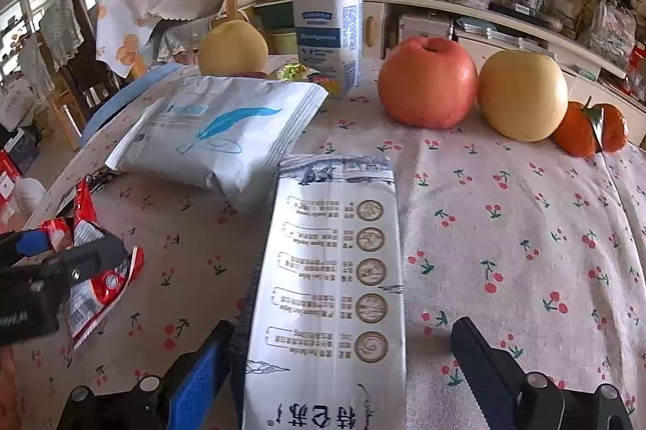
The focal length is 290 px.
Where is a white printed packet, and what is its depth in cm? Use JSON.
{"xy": [326, 355], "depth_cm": 8.7}
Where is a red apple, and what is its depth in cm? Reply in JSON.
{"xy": [426, 83], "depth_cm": 16.0}
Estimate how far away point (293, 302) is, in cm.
9.5
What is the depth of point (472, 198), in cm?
15.9
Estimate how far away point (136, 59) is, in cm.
78.9
